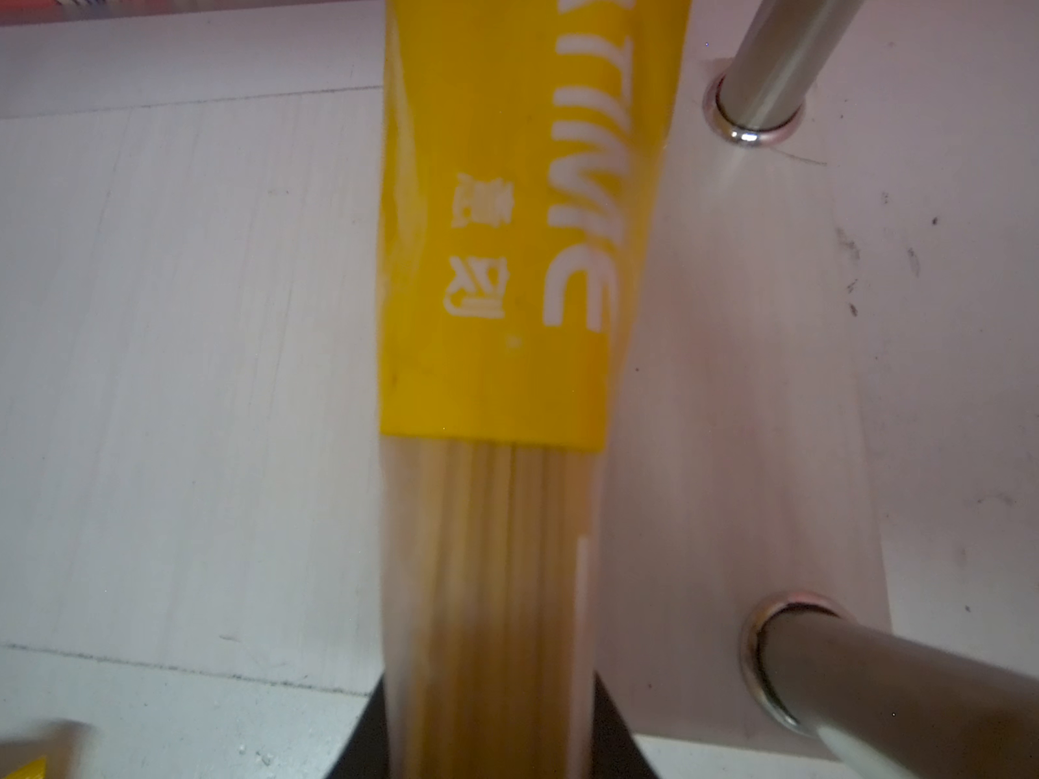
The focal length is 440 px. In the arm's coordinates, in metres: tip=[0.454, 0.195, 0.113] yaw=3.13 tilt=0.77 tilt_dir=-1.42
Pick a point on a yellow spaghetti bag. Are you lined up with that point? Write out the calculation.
Yellow spaghetti bag: pixel (528, 90)
Spot straight below the gripper: (492, 610)
Offset right in the picture ≈ 0.017 m
Offset up in the picture ≈ 0.081 m
Picture right, in the arm's axes = (cos(yaw), sin(yaw)) = (cos(3.13), sin(3.13)) = (-1.000, 0.012)
Picture up, in the arm's axes = (-sin(yaw), cos(yaw)) = (-0.012, -1.000)
Move = offset right × picture right + offset up × picture up = 0.017 × (-1.000, 0.012) + 0.081 × (-0.012, -1.000) = (-0.018, -0.081) m
Target = tip + move = (0.454, 0.195) + (-0.018, -0.081) = (0.436, 0.114) m
Distance to move = √((-0.018)² + (-0.081)²) = 0.083 m
Lined up (within 0.02 m)? 0.083 ≥ 0.02, so no
